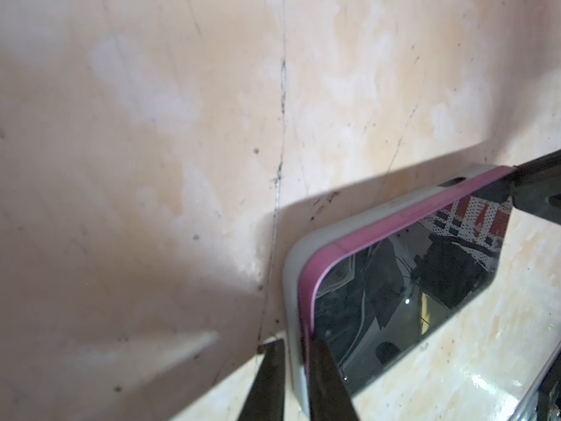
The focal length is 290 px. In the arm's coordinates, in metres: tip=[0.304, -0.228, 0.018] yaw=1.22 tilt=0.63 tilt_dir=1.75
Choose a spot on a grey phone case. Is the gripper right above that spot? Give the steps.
Grey phone case: at (291, 280)
Where the gripper would land: (289, 356)
Error right in the picture ≈ 0.001 m
Error up in the picture ≈ 0.025 m
Picture right, in the arm's axes = (cos(yaw), sin(yaw)) = (cos(1.22), sin(1.22)) = (0.344, 0.939)
Picture up, in the arm's axes = (-sin(yaw), cos(yaw)) = (-0.939, 0.344)
Move = error right · picture right + error up · picture up = 0.001 · (0.344, 0.939) + 0.025 · (-0.939, 0.344) = (-0.023, 0.010) m
Target = tip + move = (0.304, -0.228) + (-0.023, 0.010) = (0.281, -0.218) m
Distance to move = √((-0.023)² + 0.010²) = 0.025 m
Lined up (within 0.02 m)? 0.025 ≥ 0.02, so no
